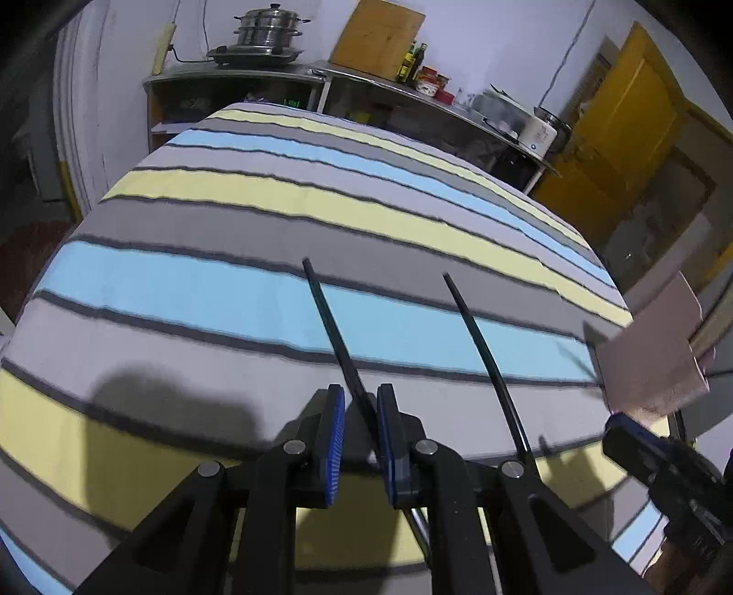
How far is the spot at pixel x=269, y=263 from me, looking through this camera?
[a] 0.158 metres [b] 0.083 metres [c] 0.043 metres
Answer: [a]
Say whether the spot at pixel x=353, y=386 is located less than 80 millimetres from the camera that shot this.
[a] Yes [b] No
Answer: [b]
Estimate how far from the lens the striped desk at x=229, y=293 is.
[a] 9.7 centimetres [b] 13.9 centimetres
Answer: [b]
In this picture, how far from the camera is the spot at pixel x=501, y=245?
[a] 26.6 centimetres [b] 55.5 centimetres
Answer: [a]
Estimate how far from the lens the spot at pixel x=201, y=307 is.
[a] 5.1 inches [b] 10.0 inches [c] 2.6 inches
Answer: [a]
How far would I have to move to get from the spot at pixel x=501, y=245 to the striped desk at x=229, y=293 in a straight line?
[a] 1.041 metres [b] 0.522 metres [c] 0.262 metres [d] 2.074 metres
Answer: [c]
